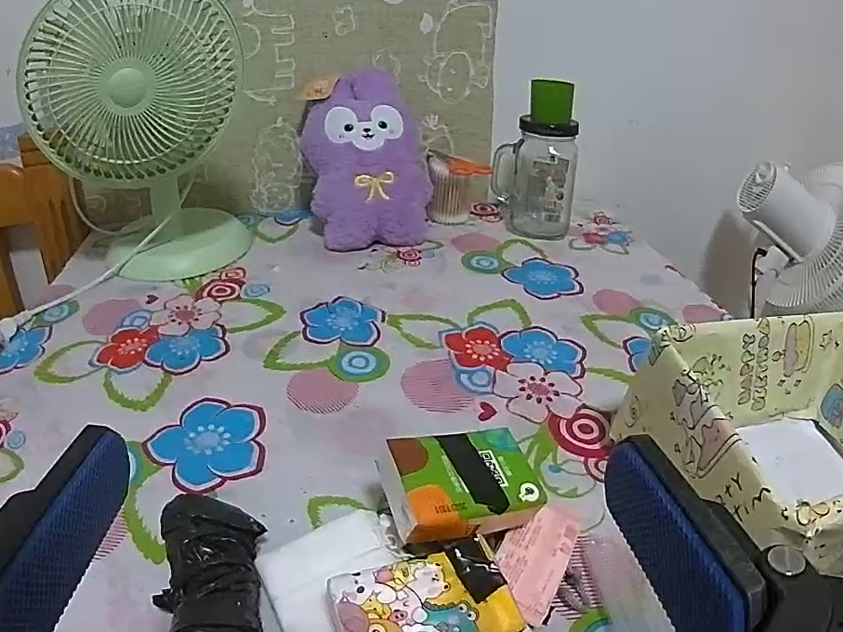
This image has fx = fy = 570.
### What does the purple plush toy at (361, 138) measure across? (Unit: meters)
0.123m or so.

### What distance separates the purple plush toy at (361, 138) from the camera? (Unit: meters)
Roughly 0.632m.

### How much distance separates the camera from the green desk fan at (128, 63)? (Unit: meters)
0.443m, roughly.

